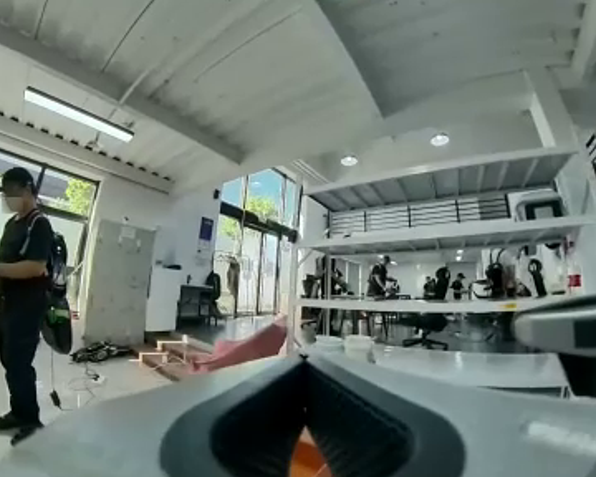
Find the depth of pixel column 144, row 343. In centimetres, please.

317.7 centimetres.

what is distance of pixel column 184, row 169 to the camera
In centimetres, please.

370.3 centimetres.

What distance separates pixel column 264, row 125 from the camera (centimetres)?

256.6 centimetres.

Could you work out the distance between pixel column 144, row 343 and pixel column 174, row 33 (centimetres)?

376.8 centimetres.

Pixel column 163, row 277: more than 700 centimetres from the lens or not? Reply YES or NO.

NO.

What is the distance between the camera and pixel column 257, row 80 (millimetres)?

1927 millimetres.

